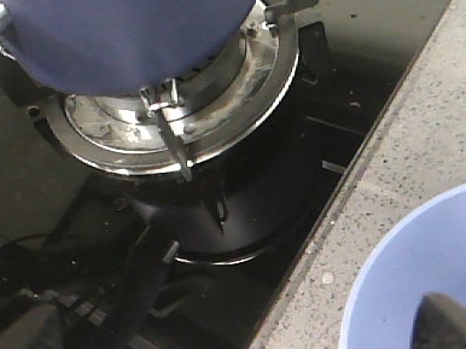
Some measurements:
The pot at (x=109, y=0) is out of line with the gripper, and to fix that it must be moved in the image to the right.
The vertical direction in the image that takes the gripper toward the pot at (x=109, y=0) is up.
